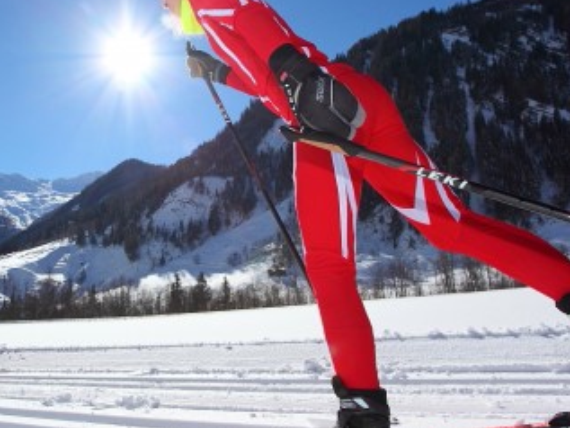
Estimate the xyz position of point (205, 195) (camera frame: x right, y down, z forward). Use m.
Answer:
(-10.87, -2.58, 75.05)

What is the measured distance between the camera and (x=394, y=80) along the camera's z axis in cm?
6735

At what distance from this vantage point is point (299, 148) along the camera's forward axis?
6.76ft

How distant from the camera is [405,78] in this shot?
217 ft

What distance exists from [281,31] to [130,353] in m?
4.69

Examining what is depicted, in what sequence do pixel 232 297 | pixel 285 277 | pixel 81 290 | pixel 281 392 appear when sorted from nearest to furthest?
pixel 281 392 < pixel 232 297 < pixel 285 277 < pixel 81 290

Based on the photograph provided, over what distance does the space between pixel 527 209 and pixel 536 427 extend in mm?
697

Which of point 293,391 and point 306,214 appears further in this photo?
point 293,391

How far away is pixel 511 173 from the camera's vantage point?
175 ft

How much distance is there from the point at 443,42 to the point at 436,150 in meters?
20.7

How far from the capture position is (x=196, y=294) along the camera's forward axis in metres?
18.3

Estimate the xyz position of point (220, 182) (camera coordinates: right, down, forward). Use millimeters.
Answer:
(-9010, -4319, 75838)

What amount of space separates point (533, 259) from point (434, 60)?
69.9 meters

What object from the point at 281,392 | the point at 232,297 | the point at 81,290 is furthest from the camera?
the point at 81,290

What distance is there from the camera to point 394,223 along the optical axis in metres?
50.8

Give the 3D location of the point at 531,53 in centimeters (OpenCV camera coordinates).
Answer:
(2709, -1796, 6513)

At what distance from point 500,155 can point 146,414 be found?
56444 millimetres

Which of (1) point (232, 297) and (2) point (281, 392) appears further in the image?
(1) point (232, 297)

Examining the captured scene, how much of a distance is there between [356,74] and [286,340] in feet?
12.4

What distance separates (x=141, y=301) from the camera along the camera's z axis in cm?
2032

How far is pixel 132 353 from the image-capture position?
5.83 m

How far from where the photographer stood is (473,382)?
3.21 meters

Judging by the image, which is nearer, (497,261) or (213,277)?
(497,261)
